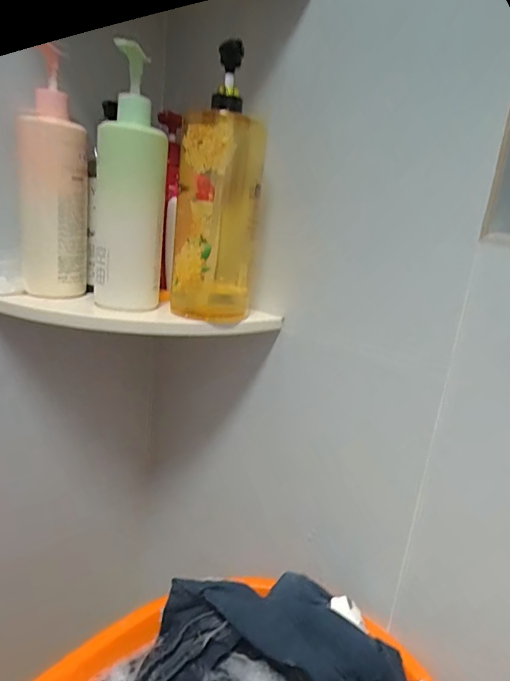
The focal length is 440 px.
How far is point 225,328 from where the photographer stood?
0.500 meters

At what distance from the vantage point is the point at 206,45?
793 mm

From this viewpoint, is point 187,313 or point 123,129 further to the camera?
point 187,313

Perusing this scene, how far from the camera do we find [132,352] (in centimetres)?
50.2

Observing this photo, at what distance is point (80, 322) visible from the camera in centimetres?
46.1

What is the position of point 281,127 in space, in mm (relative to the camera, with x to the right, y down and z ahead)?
(29, -236, 494)

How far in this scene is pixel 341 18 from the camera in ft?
1.548

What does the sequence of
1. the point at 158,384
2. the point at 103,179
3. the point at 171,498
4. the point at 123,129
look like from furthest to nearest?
the point at 171,498, the point at 158,384, the point at 103,179, the point at 123,129

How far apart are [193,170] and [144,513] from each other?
1.630ft

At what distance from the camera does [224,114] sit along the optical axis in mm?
451

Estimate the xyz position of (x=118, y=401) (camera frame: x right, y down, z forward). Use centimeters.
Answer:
(-17.8, 7.9, 58.0)

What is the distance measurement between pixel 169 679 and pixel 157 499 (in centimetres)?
23.6

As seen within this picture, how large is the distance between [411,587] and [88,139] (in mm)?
658

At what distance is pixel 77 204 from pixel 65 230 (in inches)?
1.31

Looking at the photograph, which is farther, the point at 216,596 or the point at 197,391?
the point at 197,391

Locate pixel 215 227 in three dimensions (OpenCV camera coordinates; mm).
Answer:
(-48, -136, 537)

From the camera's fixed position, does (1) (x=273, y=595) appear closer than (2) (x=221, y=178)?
No

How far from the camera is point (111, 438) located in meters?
0.631

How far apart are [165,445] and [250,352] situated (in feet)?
0.655

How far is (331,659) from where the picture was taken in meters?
0.459

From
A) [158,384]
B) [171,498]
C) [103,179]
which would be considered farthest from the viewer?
[171,498]

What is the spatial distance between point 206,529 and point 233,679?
7.90 inches

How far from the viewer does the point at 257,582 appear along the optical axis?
1.910 ft
